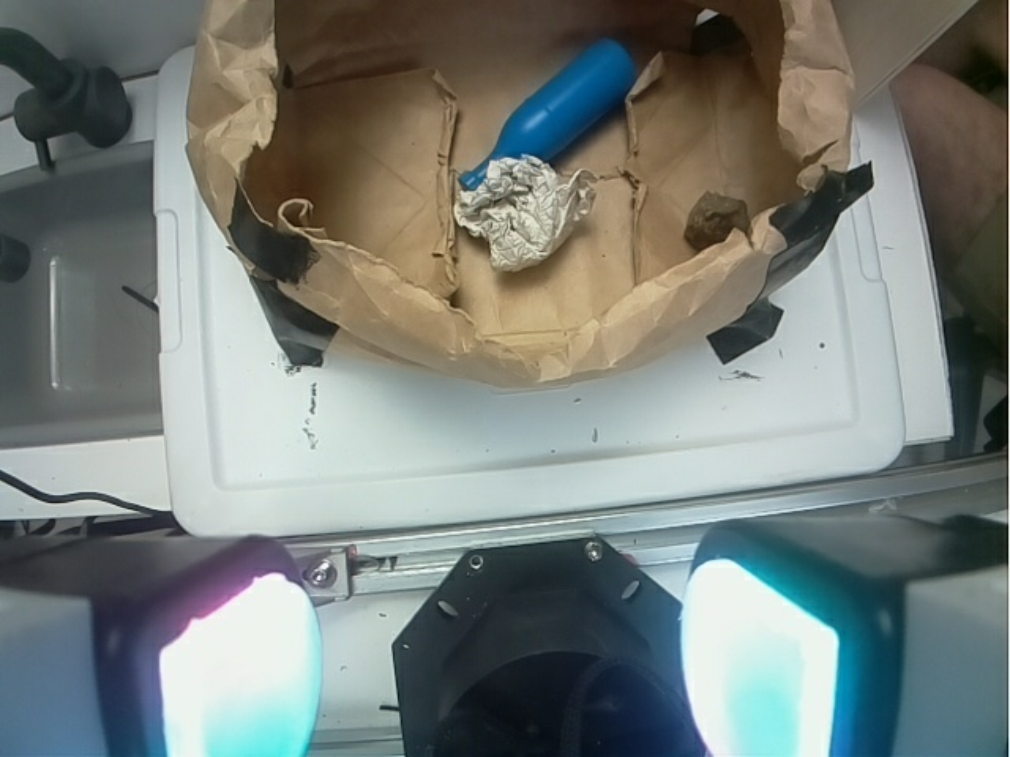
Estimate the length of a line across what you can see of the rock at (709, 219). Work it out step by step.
Physical span ≈ 3.2 cm
Endpoints: (685, 228), (746, 206)
Span in pixels = √((746 − 685)² + (228 − 206)²) = 65 px
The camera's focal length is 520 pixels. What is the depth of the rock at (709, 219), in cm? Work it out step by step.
Depth = focal length × physical span / span in pixels = 520 × 3.2 / 65 = 25.6 cm
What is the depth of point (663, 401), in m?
0.286
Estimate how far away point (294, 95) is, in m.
0.299
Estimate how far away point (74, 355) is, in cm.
37.1
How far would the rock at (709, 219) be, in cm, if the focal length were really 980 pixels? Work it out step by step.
Depth = focal length × physical span / span in pixels = 980 × 3.2 / 65 = 48.2 cm
